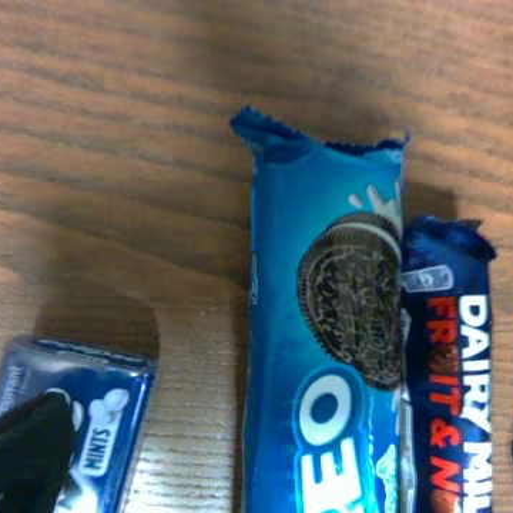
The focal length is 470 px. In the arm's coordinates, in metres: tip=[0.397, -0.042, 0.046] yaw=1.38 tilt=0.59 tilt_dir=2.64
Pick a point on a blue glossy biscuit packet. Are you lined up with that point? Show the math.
Blue glossy biscuit packet: pixel (325, 354)
Going straight down, the gripper lands at: (269, 399)
Offset right in the image ≈ 0.013 m
Offset up in the image ≈ 0.012 m
Image right, in the arm's axes = (cos(yaw), sin(yaw)) = (cos(1.38), sin(1.38)) = (0.190, 0.982)
Image up, in the arm's axes = (-sin(yaw), cos(yaw)) = (-0.982, 0.190)
Move = offset right × image right + offset up × image up = 0.013 × (0.190, 0.982) + 0.012 × (-0.982, 0.190) = (-0.009, 0.015) m
New position = tip + move = (0.397, -0.042) + (-0.009, 0.015) = (0.388, -0.027) m
Length of the move = √((-0.009)² + 0.015²) = 0.017 m
Lined up (within 0.02 m)? 0.017 < 0.02, so yes
